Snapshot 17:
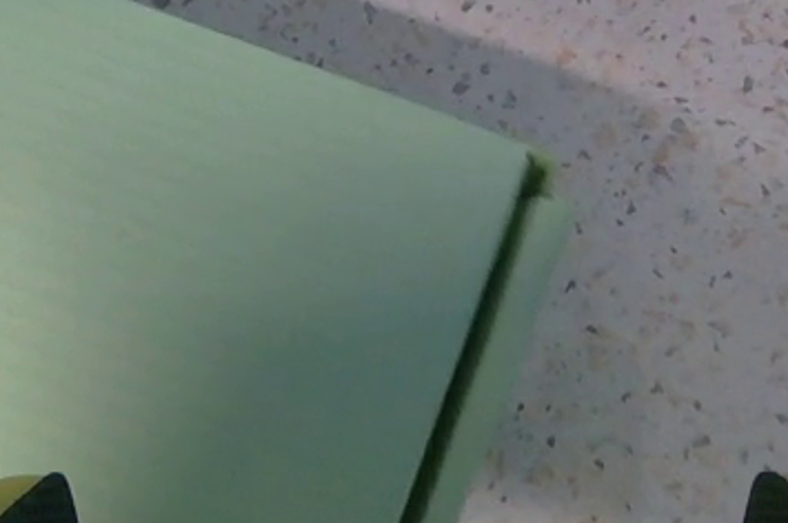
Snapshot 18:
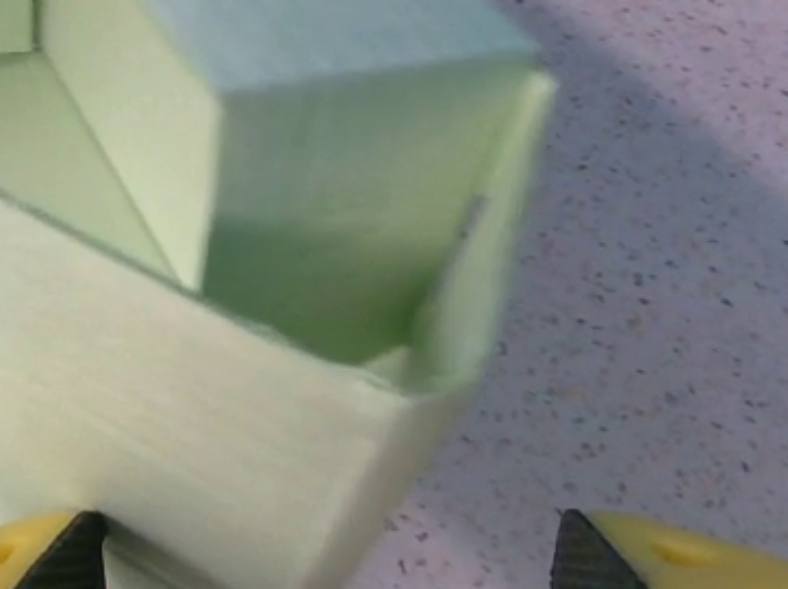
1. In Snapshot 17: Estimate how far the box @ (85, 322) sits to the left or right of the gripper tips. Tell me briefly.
Roughly 4.7 centimeters to the left for the box @ (85, 322).
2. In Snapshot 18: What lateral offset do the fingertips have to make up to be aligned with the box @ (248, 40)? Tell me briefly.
Probably 0.7 centimeters to the left.
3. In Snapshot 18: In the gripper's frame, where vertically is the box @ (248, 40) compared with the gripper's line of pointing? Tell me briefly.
5.5 centimeters up in the wrist view.
